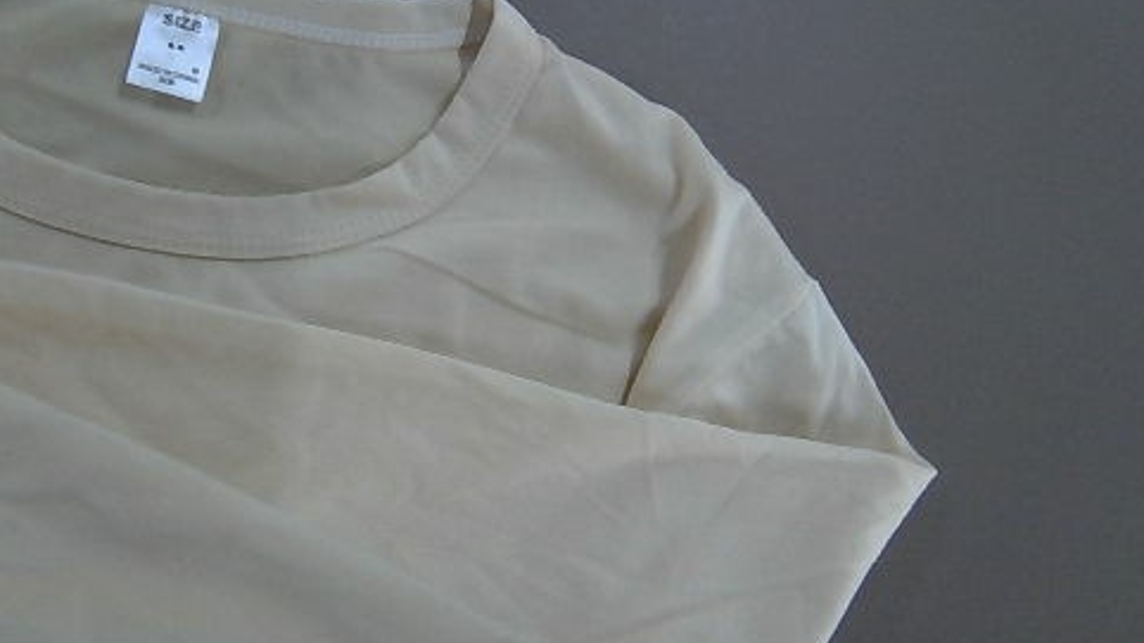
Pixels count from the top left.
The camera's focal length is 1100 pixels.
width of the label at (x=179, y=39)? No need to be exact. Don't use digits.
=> Two centimetres
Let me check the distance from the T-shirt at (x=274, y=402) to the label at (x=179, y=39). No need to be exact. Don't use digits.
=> Ten centimetres
